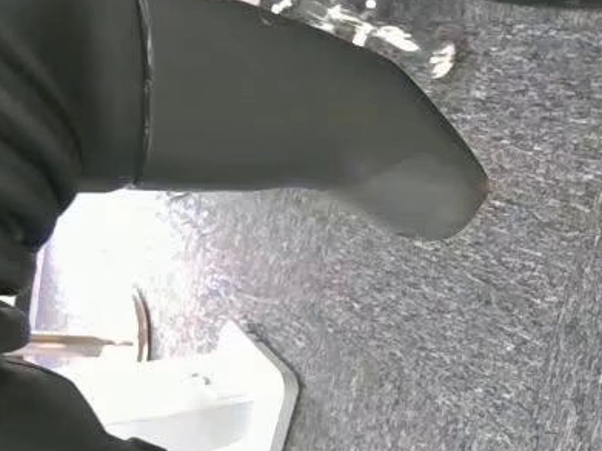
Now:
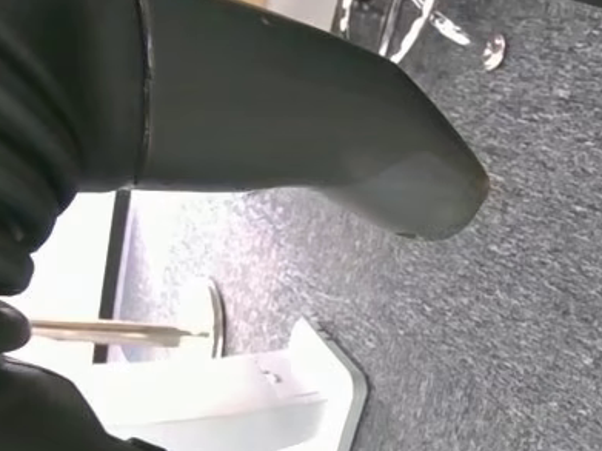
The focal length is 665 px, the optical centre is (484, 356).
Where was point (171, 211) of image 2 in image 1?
[90, 219]
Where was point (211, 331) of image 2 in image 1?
[135, 340]
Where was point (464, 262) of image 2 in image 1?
[390, 258]
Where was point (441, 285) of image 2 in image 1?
[368, 282]
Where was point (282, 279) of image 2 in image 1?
[209, 283]
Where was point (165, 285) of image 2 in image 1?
[84, 295]
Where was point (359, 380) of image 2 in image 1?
[290, 379]
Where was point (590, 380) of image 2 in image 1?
[512, 365]
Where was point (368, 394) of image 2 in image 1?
[300, 393]
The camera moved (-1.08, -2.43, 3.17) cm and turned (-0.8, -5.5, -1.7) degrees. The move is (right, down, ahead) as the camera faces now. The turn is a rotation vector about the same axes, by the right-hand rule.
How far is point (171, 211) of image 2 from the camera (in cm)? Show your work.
In image 1: (90, 219)
Lens distortion: small
Without the rotation = (90, 219) rotated by (0.8, 5.5, 1.7) degrees = (175, 206)
Shift in y = 206 - 211 = -5 px, too small to triangulate
Depth ≈ 201.0 cm
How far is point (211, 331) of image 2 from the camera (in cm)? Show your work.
In image 1: (135, 340)
Lens distortion: small
Without the rotation = (135, 340) rotated by (0.8, 5.5, 1.7) degrees = (213, 323)
Shift in y = 323 - 331 = -8 px, too small to triangulate
Depth ≈ 162.5 cm
